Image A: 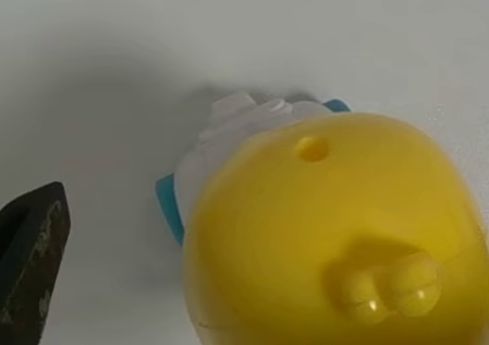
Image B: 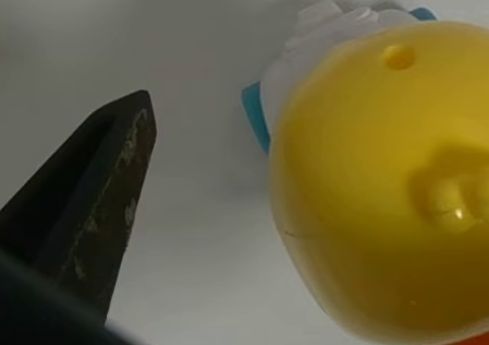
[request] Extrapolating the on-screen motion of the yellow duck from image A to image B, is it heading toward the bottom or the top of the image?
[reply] The top.
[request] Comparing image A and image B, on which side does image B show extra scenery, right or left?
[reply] Left.
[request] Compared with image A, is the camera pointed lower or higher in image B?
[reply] Lower.
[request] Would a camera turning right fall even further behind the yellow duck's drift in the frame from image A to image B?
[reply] No.
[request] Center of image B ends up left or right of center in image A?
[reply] Left.
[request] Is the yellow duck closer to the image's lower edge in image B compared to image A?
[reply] No.
